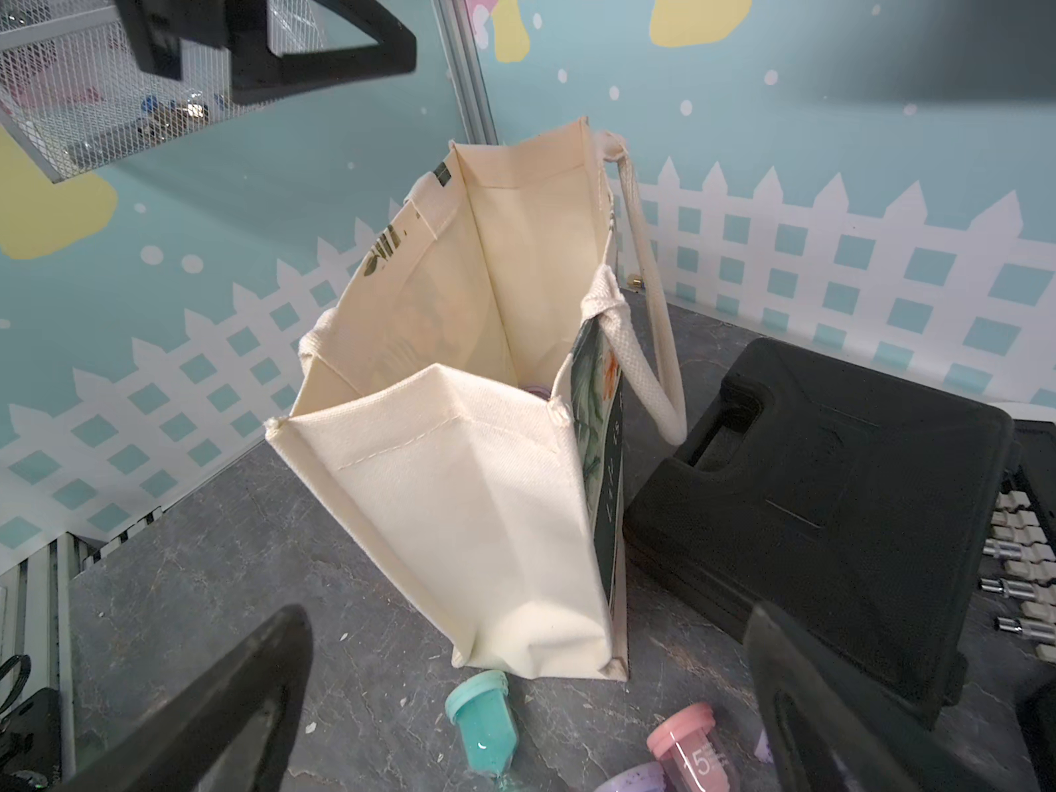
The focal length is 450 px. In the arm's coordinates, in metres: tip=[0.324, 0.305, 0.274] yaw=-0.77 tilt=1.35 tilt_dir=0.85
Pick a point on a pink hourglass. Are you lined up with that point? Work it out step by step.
Pink hourglass: at (697, 755)
Going straight down, the gripper lands: below the picture
Gap right in the picture ~ 0.048 m
Gap up in the picture ~ 0.030 m
Picture right, in the arm's axes = (cos(yaw), sin(yaw)) = (cos(-0.77), sin(-0.77)) = (0.718, -0.696)
Picture up, in the arm's axes = (-sin(yaw), cos(yaw)) = (0.696, 0.718)
Move = gap right * picture right + gap up * picture up = 0.048 * (0.718, -0.696) + 0.030 * (0.696, 0.718) = (0.055, -0.012) m
Goal = tip + move = (0.324, 0.305) + (0.055, -0.012) = (0.379, 0.293) m
Length of the move = sqrt(0.055**2 + (-0.012)**2) = 0.056 m
Lined up (within 0.02 m)? 0.056 >= 0.02, so no
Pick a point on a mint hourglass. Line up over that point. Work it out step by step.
Mint hourglass: at (483, 710)
Going straight down, the gripper lands: below the picture
Gap right in the picture ~ -0.080 m
Gap up in the picture ~ 0.057 m
Picture right, in the arm's axes = (cos(yaw), sin(yaw)) = (cos(-0.77), sin(-0.77)) = (0.718, -0.696)
Picture up, in the arm's axes = (-sin(yaw), cos(yaw)) = (0.696, 0.718)
Move = gap right * picture right + gap up * picture up = -0.080 * (0.718, -0.696) + 0.057 * (0.696, 0.718) = (-0.018, 0.097) m
Goal = tip + move = (0.324, 0.305) + (-0.018, 0.097) = (0.306, 0.402) m
Length of the move = sqrt((-0.018)**2 + 0.097**2) = 0.099 m
Already lined up (within 0.02 m)? 0.099 >= 0.02, so no
